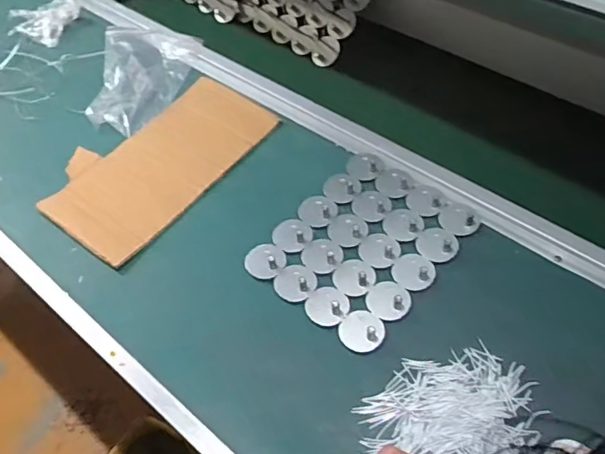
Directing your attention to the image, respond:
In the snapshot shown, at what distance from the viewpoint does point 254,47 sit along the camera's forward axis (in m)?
0.911

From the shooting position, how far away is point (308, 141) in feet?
2.432

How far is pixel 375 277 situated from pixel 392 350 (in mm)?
83

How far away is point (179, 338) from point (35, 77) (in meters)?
0.549

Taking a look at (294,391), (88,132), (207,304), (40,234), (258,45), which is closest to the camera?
(294,391)

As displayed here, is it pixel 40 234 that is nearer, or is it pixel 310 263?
pixel 310 263

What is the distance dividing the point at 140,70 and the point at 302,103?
25.6 cm

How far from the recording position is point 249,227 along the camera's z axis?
0.655 m

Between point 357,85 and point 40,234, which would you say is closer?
point 40,234

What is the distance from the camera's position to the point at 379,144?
2.345 feet

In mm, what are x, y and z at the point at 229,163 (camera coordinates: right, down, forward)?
(-96, -83, 722)

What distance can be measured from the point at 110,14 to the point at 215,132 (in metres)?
0.381

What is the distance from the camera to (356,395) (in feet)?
1.725

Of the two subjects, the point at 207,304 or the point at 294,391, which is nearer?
the point at 294,391

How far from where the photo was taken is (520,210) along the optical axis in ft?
2.040

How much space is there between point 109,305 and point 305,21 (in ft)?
1.720

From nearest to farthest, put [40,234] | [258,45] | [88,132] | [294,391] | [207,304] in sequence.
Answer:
[294,391], [207,304], [40,234], [88,132], [258,45]

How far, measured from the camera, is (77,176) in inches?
28.98

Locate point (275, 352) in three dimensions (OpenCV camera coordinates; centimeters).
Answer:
(-2.8, 12.8, 56.5)

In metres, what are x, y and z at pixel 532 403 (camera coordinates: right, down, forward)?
(0.210, 0.161, 0.505)

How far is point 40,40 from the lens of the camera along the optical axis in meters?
0.925

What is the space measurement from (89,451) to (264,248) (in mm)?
935

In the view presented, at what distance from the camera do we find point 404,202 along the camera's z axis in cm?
65.5
